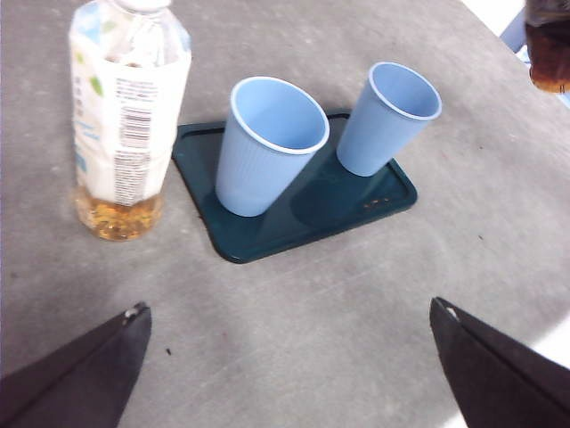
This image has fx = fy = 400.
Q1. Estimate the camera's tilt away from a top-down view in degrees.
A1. 40

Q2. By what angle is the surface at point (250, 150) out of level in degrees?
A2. 85

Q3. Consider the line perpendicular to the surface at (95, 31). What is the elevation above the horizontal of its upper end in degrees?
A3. 65

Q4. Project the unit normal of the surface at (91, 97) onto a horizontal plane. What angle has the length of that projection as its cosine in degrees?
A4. 1

